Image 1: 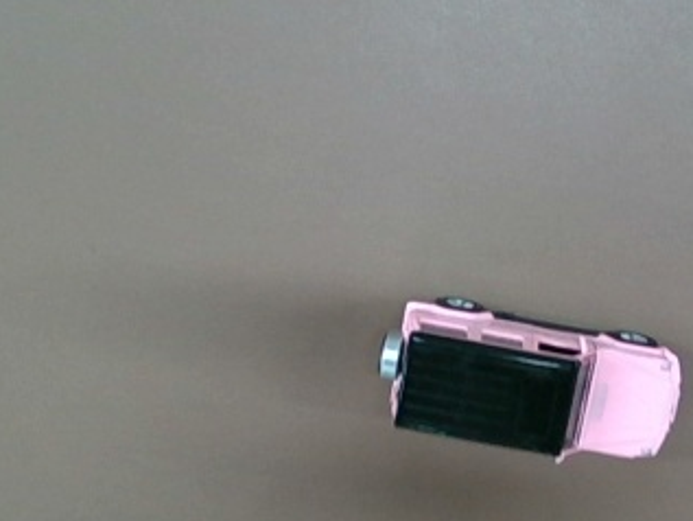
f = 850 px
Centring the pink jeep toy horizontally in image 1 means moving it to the left.
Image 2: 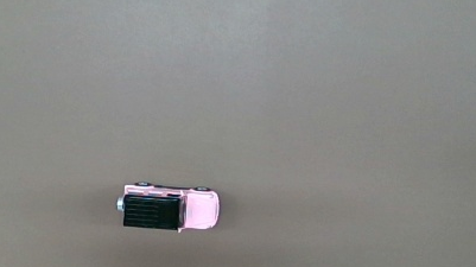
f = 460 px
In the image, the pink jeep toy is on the left.
